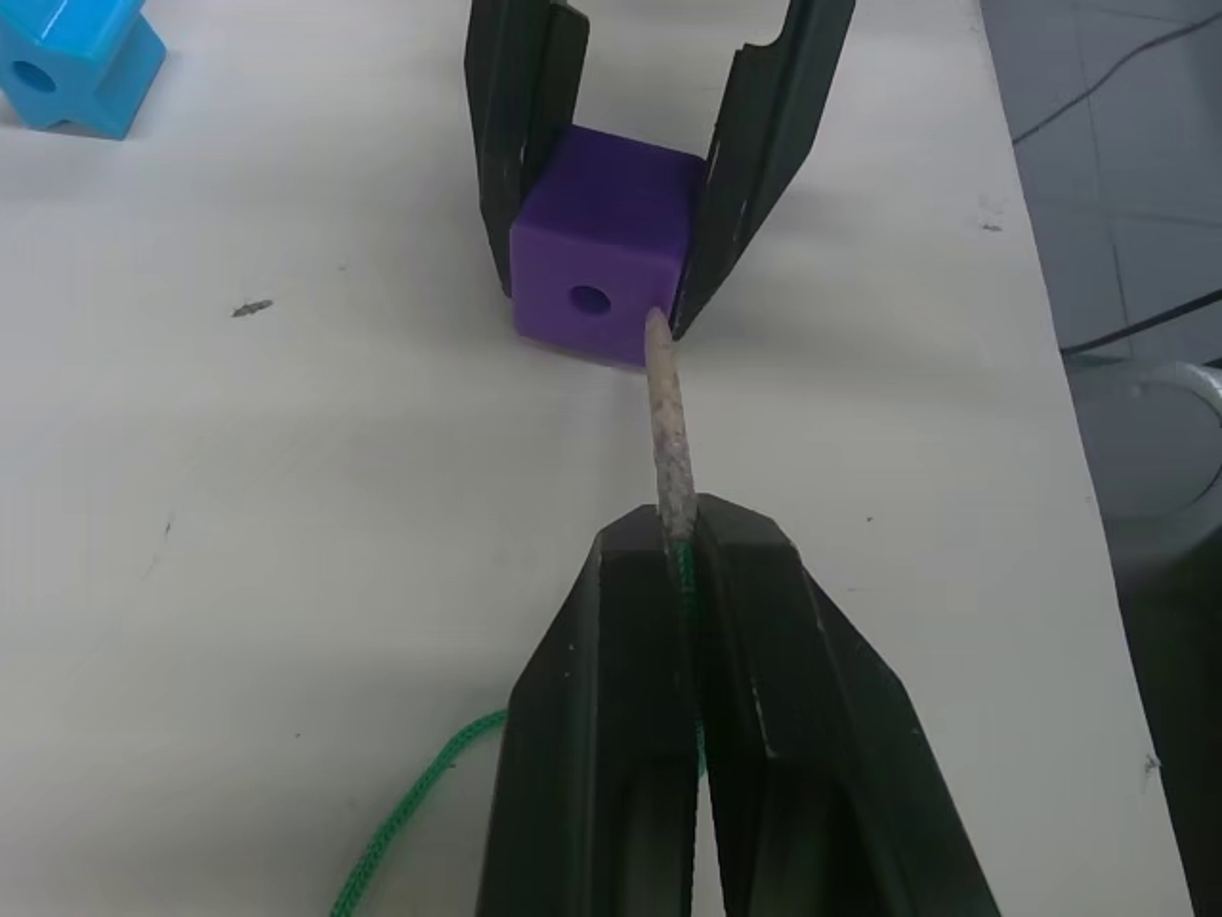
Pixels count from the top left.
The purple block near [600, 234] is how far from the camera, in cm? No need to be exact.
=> Around 13 cm.
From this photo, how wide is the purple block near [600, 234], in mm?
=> Around 29 mm, I'd say.
